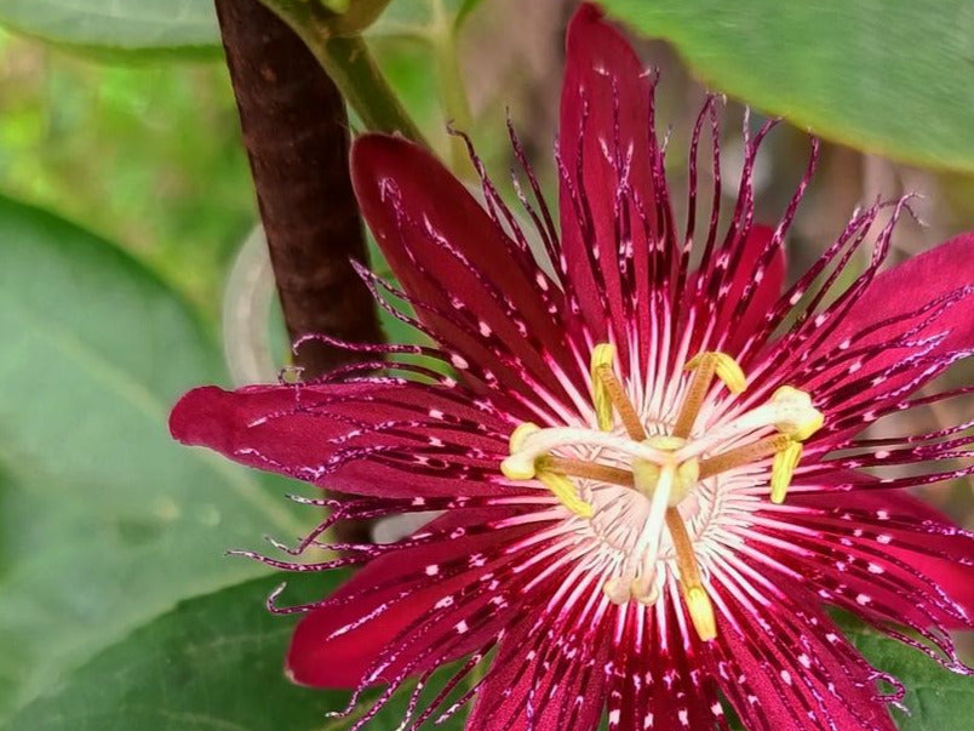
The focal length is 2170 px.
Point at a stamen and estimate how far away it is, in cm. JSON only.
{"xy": [612, 394], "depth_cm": 24.3}
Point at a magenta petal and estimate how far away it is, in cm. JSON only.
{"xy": [603, 167], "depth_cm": 23.3}
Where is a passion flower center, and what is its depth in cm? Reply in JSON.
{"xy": [664, 467], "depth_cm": 24.6}
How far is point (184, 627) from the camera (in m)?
0.25
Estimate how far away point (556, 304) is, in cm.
23.8
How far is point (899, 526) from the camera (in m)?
0.24
